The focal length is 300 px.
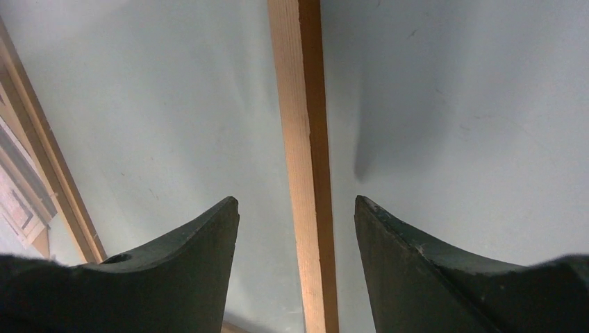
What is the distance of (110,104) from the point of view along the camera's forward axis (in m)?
0.241

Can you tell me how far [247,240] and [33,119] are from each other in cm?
28.0

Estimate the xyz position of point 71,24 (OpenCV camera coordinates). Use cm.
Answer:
(-17.1, -10.9, 22.4)

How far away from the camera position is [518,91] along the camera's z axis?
108 mm

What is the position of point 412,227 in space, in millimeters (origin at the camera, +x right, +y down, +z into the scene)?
(39, 20, 101)

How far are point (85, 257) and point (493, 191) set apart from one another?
0.447 m

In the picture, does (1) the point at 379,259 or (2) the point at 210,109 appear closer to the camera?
(1) the point at 379,259

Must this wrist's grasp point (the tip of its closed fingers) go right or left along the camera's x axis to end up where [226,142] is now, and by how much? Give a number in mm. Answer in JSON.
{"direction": "left", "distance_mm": 45}

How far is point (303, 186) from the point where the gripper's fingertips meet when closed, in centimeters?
1.2

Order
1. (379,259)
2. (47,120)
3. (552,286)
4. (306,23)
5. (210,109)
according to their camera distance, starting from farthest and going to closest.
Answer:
(47,120)
(210,109)
(306,23)
(379,259)
(552,286)

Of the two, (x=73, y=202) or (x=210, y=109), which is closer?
(x=210, y=109)

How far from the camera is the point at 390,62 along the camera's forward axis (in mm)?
126

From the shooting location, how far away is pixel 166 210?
0.261 meters

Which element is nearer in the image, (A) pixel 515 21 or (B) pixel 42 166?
(A) pixel 515 21

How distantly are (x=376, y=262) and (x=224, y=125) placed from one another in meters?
0.125

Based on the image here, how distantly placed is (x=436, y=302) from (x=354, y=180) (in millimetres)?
96

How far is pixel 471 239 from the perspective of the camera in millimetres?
138

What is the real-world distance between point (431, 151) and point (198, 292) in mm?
108

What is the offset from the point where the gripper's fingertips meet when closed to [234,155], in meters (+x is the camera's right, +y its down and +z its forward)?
(-0.040, -0.025, 0.044)

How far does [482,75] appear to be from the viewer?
11.2 centimetres

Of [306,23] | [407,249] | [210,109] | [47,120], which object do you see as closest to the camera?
[407,249]

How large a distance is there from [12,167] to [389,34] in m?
0.507

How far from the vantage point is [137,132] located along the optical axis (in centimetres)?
23.6

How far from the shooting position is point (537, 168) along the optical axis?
114mm

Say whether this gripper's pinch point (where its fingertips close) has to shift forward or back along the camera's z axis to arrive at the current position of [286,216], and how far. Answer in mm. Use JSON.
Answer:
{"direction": "forward", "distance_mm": 43}

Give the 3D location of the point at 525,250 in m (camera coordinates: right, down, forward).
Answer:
(0.099, 0.036, 0.128)

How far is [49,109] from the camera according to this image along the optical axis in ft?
0.961
